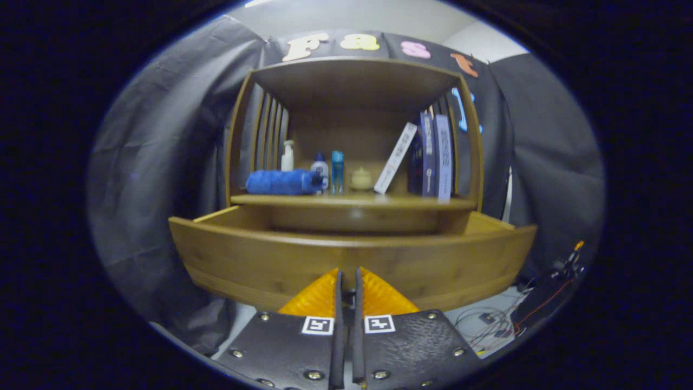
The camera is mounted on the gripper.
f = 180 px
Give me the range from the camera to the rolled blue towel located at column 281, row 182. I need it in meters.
Roughly 0.379 m.
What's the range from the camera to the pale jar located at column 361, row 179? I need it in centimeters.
Roughly 57.8 cm.
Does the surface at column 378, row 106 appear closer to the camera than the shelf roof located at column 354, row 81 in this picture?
No.
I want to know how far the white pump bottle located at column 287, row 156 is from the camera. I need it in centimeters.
Roughly 57.5 cm.
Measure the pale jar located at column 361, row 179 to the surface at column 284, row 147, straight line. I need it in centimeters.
Roughly 30.3 cm.
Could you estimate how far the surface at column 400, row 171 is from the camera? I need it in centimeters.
Roughly 62.2 cm.
